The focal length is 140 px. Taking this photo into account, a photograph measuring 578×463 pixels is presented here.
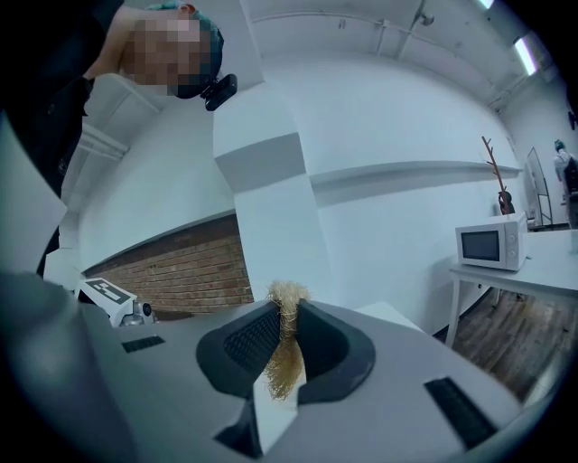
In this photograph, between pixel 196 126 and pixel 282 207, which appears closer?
pixel 282 207

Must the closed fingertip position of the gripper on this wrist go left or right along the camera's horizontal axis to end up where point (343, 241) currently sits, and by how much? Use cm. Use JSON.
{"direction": "right", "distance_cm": 32.5}

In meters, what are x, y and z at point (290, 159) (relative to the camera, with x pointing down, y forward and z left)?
(-0.330, 0.584, 0.001)

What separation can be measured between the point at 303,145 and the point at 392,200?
662 millimetres

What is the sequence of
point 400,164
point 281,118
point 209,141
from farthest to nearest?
point 209,141 > point 400,164 > point 281,118

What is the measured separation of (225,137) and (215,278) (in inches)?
34.25

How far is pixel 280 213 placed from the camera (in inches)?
25.35

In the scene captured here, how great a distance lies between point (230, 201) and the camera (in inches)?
28.56

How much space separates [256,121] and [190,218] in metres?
0.680

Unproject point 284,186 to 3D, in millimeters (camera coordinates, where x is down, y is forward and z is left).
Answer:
(-219, 646, 27)

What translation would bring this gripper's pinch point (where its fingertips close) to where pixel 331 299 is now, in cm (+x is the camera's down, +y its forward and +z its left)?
(27.5, 49.4, -20.5)

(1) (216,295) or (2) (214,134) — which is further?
(1) (216,295)

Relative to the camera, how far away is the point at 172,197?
0.775 m

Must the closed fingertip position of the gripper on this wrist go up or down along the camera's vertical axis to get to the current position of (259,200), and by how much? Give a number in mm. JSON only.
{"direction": "up", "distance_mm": 208}

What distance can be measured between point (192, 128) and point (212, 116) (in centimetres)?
19.2

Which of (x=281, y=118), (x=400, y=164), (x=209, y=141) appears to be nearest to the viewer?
(x=281, y=118)

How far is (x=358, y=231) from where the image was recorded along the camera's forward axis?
77.8 cm

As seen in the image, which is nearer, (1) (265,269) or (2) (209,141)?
(1) (265,269)

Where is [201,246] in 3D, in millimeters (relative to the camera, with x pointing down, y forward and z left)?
(107, 878, 638)

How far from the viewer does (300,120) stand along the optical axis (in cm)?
68.8

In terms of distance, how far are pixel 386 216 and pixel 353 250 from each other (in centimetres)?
31.4

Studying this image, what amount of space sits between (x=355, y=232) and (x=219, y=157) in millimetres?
831

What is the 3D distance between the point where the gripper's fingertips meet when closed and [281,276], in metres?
0.551

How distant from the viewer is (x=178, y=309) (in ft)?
2.866

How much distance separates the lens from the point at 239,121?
53.2 cm

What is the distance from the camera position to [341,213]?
31.18 inches

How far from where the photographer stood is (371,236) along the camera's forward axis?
770mm
